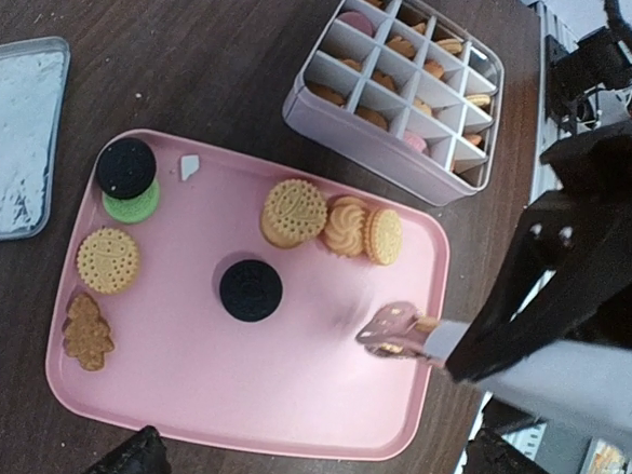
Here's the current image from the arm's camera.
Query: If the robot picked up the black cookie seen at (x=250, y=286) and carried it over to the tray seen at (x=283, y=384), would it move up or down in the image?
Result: down
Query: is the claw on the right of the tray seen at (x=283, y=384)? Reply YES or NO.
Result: YES
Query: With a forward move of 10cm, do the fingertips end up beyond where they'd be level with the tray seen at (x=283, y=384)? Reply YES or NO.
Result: NO
